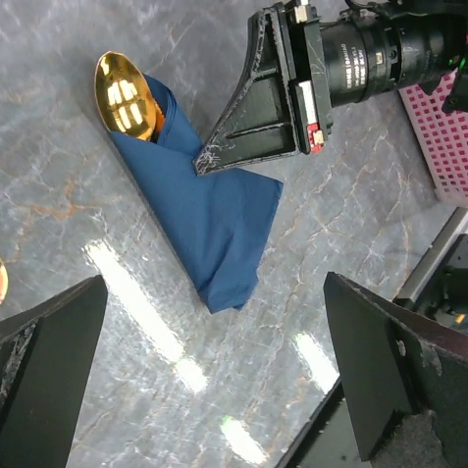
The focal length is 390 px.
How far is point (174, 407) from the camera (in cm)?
30.9
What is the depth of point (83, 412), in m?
0.271
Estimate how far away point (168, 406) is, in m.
0.306
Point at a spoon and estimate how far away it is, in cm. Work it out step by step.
Position in the image: (129, 108)
Opposite edges: (101, 56), (143, 139)
Size in the image = sqrt((143 - 101)^2 + (139 - 56)^2) = 93 px
Real size ≈ 6.5 cm
Distance from the camera = focal length * real size / size in the image = 390 * 6.5 / 93 = 27.3 cm
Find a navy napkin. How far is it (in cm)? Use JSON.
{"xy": [216, 216], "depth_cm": 31.9}
